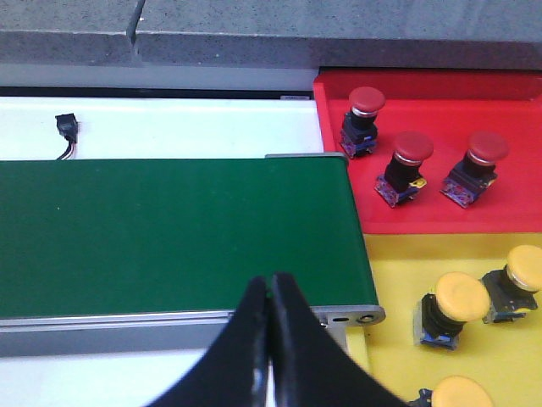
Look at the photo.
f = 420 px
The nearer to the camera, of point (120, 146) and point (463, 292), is point (463, 292).
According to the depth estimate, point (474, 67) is 51.4 cm from the camera.
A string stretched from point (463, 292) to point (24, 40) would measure 50.1 cm.
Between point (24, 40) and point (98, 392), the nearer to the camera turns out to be point (98, 392).
